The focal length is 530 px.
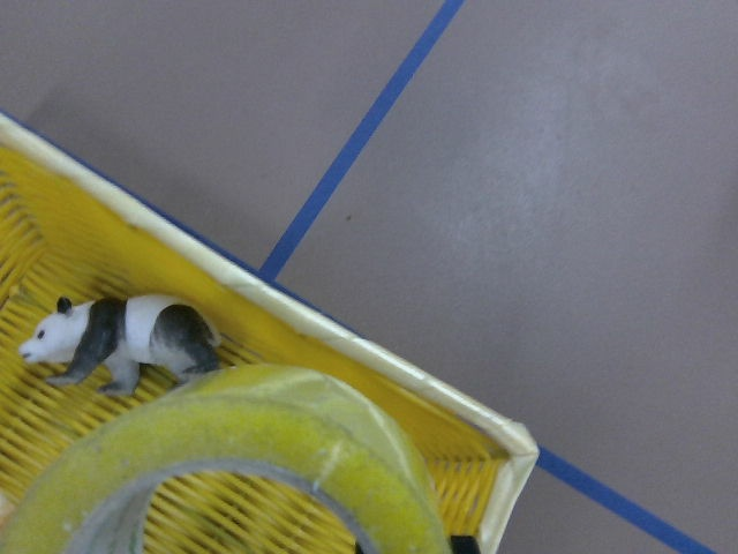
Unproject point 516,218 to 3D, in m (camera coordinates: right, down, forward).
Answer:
(0.087, -0.033, 0.315)

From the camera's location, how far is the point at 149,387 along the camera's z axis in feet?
0.871

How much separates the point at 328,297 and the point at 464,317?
0.077 m

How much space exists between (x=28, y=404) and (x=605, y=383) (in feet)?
0.988

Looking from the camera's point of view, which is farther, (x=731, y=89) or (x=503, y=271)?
(x=731, y=89)

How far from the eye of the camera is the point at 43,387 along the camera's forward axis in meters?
0.259

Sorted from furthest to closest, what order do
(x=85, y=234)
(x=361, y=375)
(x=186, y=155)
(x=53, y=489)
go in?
1. (x=186, y=155)
2. (x=85, y=234)
3. (x=361, y=375)
4. (x=53, y=489)

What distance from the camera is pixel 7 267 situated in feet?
0.850

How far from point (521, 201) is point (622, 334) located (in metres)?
0.096

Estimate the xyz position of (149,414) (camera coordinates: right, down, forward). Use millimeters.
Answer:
(-44, 28, 105)

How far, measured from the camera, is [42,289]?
270 mm

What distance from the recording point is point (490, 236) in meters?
0.311

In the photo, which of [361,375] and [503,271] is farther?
[503,271]

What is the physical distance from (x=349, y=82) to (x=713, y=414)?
0.939ft

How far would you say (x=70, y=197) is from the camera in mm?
235

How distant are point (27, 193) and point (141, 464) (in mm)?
197

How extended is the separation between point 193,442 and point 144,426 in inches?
0.40

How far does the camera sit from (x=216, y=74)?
31.9 centimetres

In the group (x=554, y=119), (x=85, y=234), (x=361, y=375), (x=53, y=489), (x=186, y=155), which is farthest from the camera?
(x=554, y=119)

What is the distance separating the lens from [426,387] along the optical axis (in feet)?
0.701

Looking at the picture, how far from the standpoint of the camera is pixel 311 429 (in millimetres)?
108

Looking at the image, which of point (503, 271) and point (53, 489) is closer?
point (53, 489)

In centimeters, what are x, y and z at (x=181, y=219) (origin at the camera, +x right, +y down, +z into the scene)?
(-10.5, -3.1, 29.8)
